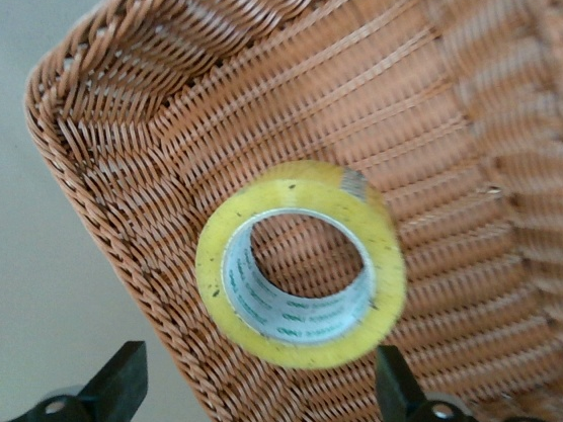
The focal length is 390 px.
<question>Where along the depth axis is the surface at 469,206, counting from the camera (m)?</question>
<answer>0.229 meters from the camera.</answer>
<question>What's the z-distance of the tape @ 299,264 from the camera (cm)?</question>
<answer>The camera is 26.3 centimeters from the tape @ 299,264.</answer>
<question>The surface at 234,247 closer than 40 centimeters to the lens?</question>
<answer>Yes</answer>
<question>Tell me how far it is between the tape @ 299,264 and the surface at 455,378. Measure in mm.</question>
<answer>It's about 132 millimeters.</answer>
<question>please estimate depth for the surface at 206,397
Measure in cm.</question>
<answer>Estimated at 24.2 centimeters.</answer>
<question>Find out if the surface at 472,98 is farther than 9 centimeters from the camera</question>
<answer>Yes</answer>
